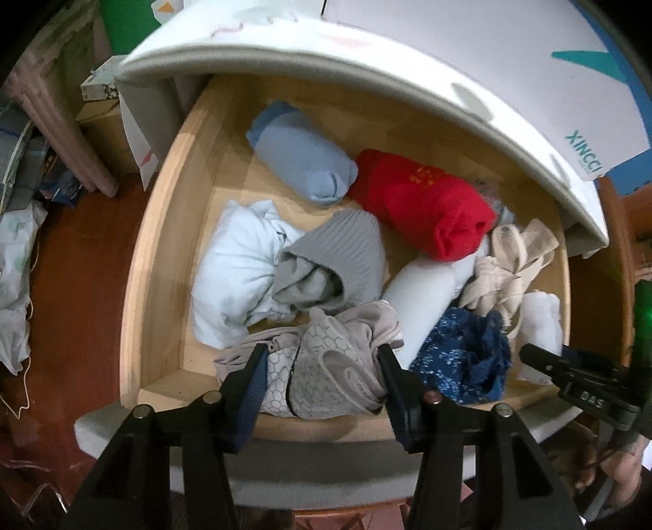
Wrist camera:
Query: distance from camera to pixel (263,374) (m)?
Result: Roughly 0.104 metres
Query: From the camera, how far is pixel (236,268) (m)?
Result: Roughly 0.147 metres
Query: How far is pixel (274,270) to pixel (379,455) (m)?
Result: Roughly 0.126 metres
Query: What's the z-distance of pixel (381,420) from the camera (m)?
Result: Roughly 0.125 metres
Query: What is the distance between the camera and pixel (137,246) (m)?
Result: Roughly 0.110 metres
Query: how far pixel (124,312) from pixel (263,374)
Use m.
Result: Roughly 0.084 metres
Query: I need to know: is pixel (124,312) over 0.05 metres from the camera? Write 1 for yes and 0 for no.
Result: 1
